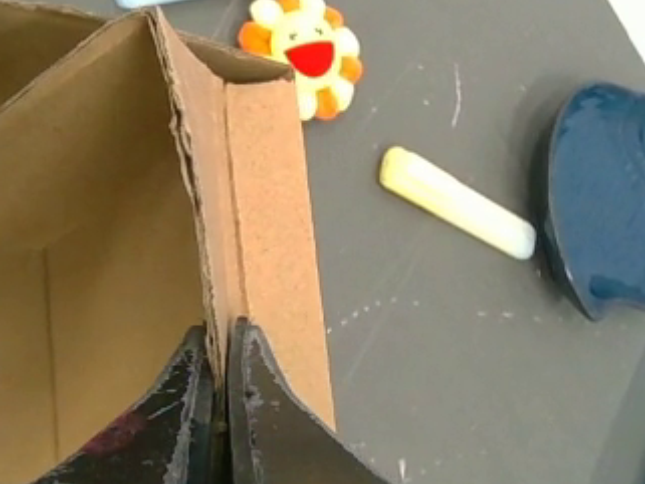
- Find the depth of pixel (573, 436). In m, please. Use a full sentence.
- Pixel (573, 436) lies at roughly 0.502 metres from the camera.
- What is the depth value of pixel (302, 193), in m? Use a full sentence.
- From the lens, pixel (302, 193) is about 0.159 metres away.
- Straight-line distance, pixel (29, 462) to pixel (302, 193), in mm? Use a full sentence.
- The estimated distance from pixel (302, 193) to pixel (29, 462) is 194 millimetres.
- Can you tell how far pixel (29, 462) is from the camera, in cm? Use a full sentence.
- Pixel (29, 462) is at a depth of 29.0 centimetres.
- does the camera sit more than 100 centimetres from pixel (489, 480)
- no
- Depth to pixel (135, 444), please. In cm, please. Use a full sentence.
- Looking through the camera, pixel (135, 444) is about 8.7 centimetres away.
